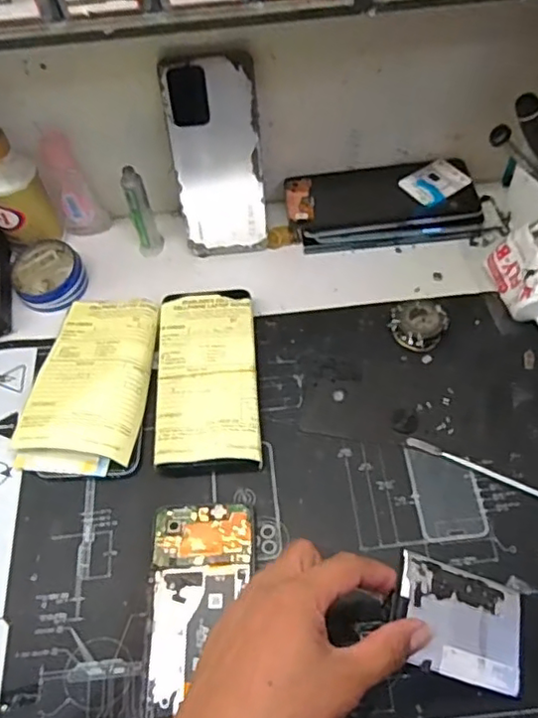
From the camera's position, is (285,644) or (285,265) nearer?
(285,644)

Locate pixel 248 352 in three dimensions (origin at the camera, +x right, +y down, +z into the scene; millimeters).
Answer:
(-16, -5, 487)

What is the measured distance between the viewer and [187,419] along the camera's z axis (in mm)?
454

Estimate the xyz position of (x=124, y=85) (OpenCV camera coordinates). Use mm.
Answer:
(-115, -218, 500)

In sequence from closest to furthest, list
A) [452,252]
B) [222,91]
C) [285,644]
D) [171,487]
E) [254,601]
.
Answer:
[285,644], [254,601], [171,487], [222,91], [452,252]

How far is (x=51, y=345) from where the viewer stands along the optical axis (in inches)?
20.47

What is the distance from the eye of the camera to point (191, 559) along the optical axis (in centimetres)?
40.8

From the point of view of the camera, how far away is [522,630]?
1.222 ft

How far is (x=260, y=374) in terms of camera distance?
494 mm

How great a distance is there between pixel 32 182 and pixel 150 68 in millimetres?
139

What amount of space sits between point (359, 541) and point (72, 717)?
8.33 inches

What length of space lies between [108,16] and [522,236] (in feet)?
1.117

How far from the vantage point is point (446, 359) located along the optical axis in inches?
19.36

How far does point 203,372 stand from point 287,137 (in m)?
0.230

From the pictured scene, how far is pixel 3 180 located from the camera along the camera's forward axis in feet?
1.655

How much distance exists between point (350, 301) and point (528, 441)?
18.9 cm

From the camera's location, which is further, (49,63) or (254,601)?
(49,63)

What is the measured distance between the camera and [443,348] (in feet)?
1.635

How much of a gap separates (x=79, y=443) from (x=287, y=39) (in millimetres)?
344

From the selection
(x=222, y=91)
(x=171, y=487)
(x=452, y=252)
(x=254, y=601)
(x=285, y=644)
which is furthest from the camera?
(x=452, y=252)

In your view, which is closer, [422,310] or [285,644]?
[285,644]

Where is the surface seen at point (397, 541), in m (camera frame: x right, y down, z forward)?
(0.089, 0.127, 0.413)

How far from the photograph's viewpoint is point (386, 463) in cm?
44.7
